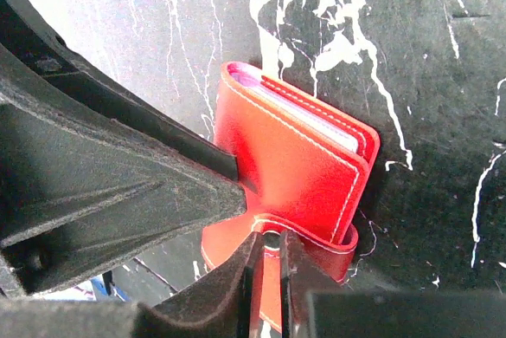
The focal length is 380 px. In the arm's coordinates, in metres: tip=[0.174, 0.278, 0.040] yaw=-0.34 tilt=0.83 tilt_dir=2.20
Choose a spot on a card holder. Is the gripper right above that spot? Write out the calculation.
Card holder: at (303, 147)
Going straight down, the gripper lands at: (278, 234)
Error right in the image ≈ 0.007 m
Error up in the image ≈ 0.037 m
Image right, in the arm's axes = (cos(yaw), sin(yaw)) = (cos(-0.34), sin(-0.34)) = (0.943, -0.333)
Image up, in the arm's axes = (-sin(yaw), cos(yaw)) = (0.333, 0.943)
Move = error right · image right + error up · image up = 0.007 · (0.943, -0.333) + 0.037 · (0.333, 0.943) = (0.019, 0.033) m
Goal = tip + move = (0.174, 0.278) + (0.019, 0.033) = (0.193, 0.311) m
Distance to move = √(0.019² + 0.033²) = 0.038 m
Lined up (within 0.02 m)? 0.038 ≥ 0.02, so no
